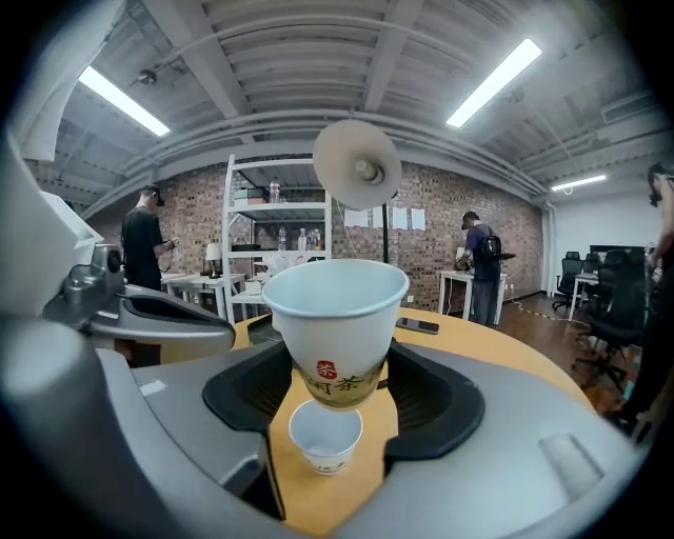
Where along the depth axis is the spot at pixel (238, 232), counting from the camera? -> About 71.0 in.
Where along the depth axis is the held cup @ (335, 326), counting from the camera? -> About 2.1 in.
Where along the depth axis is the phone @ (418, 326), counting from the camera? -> About 19.4 in.
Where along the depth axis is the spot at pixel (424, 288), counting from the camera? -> About 81.1 in.
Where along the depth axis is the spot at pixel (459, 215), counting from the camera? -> About 80.5 in.
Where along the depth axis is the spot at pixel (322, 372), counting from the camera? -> About 2.6 in.
